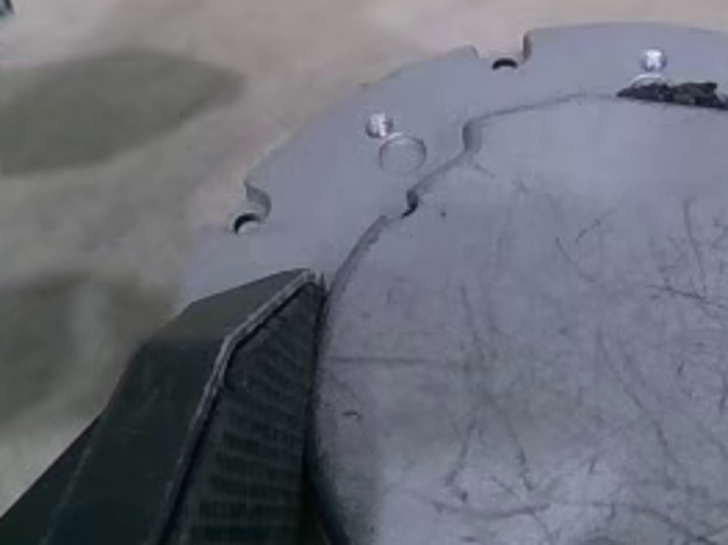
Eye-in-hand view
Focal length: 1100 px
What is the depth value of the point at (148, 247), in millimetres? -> 180 mm, roughly.
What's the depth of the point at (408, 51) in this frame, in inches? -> Its depth is about 7.2 in.
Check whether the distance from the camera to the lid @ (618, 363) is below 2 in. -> no
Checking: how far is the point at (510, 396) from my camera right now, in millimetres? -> The camera is 96 mm from the point at (510, 396).
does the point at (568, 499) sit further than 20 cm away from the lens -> no
